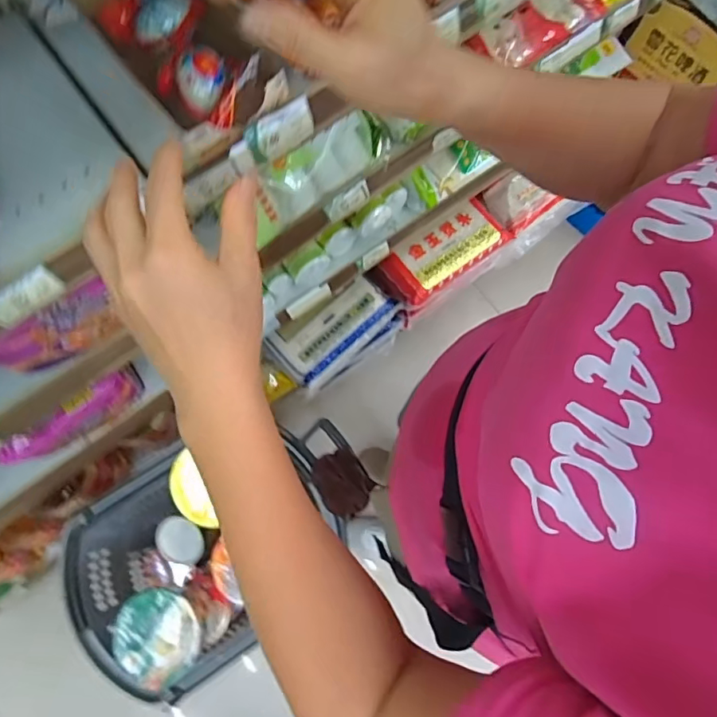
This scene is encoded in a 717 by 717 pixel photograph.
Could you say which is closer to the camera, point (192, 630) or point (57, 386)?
point (57, 386)

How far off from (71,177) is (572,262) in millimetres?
432

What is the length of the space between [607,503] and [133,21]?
55.4 centimetres

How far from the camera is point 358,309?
1098 millimetres

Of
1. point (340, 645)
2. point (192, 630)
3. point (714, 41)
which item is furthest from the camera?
point (714, 41)

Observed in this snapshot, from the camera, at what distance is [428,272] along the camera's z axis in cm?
107.1

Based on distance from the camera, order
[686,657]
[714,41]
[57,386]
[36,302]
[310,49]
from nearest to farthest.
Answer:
[686,657] < [310,49] < [36,302] < [57,386] < [714,41]

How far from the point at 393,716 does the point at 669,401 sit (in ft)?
0.66

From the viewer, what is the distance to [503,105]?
11.96 inches

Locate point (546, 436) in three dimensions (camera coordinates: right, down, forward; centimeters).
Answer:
(8.2, 3.4, 22.2)

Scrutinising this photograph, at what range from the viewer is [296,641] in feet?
0.94

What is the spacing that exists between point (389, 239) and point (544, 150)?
618mm

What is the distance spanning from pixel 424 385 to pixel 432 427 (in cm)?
5.0

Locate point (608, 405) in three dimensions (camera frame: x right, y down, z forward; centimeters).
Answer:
(10.4, 1.9, 21.1)

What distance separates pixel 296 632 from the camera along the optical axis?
0.943 feet

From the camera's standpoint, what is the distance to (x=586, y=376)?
0.733 ft

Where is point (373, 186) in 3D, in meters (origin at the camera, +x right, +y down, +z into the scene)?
(0.023, -0.245, 0.724)

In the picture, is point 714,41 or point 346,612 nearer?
point 346,612

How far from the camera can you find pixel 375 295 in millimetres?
1105

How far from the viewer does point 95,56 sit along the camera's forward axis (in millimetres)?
516

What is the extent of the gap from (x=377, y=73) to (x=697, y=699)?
0.905ft

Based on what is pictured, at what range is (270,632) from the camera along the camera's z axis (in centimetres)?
28.8
